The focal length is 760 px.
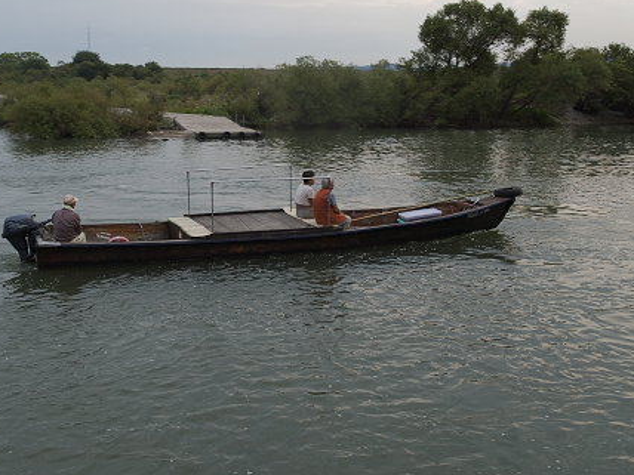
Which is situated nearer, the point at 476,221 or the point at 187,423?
the point at 187,423

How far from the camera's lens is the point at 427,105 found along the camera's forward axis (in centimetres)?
7276

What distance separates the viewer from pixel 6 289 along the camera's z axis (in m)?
17.0

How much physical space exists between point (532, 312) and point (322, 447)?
724 centimetres

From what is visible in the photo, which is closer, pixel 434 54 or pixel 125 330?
pixel 125 330

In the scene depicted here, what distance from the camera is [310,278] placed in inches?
726

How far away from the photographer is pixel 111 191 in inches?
1246

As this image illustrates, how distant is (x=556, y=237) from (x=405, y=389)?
12.5m

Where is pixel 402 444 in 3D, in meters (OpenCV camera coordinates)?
(1.15, 2.81, 10.62)

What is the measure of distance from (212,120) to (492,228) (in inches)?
1985

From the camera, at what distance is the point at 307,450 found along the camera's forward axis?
10420mm

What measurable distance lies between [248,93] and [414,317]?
62121 millimetres

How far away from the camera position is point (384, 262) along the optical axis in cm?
1999

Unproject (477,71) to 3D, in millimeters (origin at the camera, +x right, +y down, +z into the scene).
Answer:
(15641, -16192, 73936)

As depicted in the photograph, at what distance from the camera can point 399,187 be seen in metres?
33.7

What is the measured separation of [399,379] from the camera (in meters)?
12.7

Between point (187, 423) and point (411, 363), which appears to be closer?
point (187, 423)

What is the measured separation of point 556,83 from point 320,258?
58.0 m

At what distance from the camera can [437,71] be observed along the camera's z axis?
74.3m

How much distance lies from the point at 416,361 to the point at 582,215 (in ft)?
50.6

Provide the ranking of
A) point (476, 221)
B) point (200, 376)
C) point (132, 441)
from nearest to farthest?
point (132, 441)
point (200, 376)
point (476, 221)

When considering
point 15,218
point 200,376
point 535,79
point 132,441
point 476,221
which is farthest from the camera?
point 535,79

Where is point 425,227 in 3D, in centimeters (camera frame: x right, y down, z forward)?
(302, -30, 2136)
